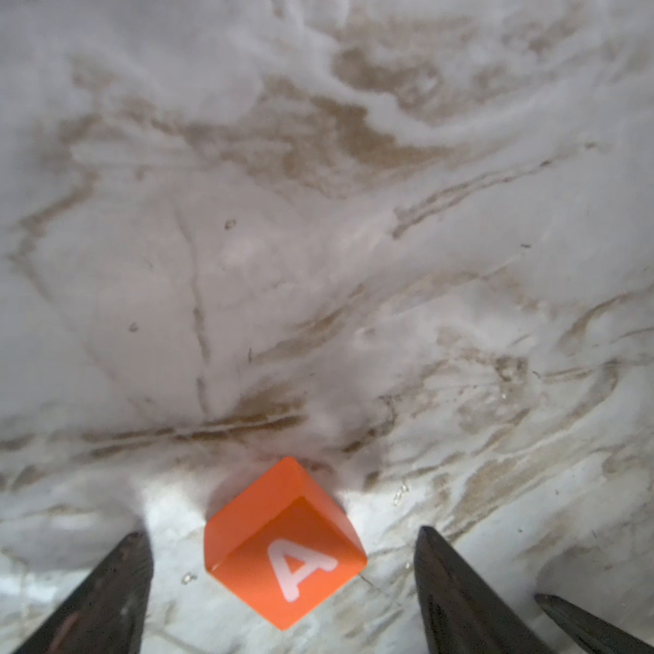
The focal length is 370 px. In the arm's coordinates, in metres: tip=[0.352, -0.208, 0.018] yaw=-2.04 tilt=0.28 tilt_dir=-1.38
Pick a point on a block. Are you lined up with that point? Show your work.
Block: at (284, 546)
Going straight down, the gripper lands at: (282, 548)
Error right in the image ≈ -0.001 m
Error up in the image ≈ 0.008 m
Image right, in the arm's axes = (cos(yaw), sin(yaw)) = (cos(-2.04), sin(-2.04)) = (-0.452, -0.892)
Image up, in the arm's axes = (-sin(yaw), cos(yaw)) = (0.892, -0.452)
Move = error right × image right + error up × image up = -0.001 × (-0.452, -0.892) + 0.008 × (0.892, -0.452) = (0.008, -0.003) m
Target = tip + move = (0.352, -0.208) + (0.008, -0.003) = (0.360, -0.211) m
Length of the move = √(0.008² + (-0.003)²) = 0.009 m
Lined up (within 0.02 m)? 0.009 < 0.02, so yes
